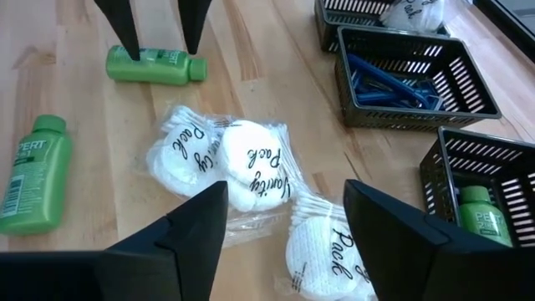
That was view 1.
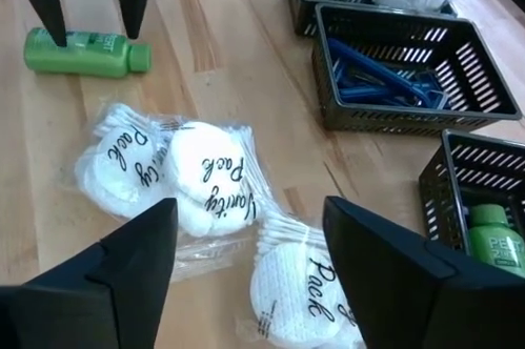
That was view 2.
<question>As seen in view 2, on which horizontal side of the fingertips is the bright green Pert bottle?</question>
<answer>right</answer>
